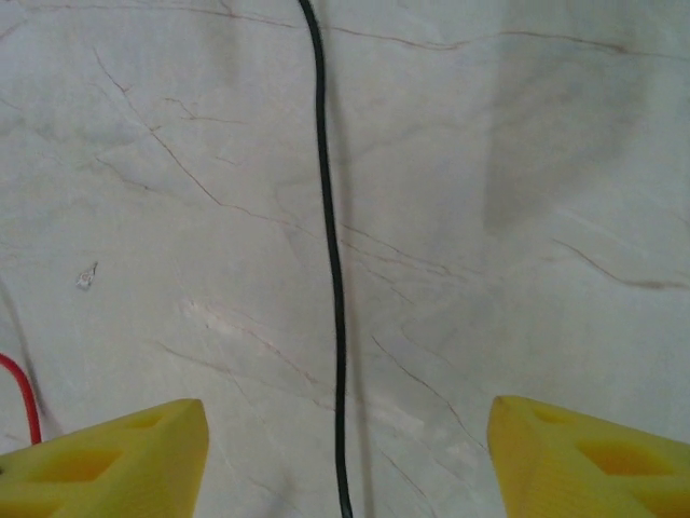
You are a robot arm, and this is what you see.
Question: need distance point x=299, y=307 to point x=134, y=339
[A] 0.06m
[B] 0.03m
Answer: [A] 0.06m

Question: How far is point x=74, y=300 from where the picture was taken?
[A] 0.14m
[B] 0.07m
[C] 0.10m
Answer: [A] 0.14m

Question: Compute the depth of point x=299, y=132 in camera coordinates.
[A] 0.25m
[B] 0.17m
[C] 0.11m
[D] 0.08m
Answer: [C] 0.11m

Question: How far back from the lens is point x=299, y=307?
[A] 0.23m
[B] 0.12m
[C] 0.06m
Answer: [B] 0.12m

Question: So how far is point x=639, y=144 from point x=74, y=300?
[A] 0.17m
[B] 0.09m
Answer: [A] 0.17m

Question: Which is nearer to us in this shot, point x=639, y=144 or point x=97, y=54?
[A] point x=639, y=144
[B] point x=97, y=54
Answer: [A] point x=639, y=144

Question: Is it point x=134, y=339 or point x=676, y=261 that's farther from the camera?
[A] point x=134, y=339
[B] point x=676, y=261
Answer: [A] point x=134, y=339

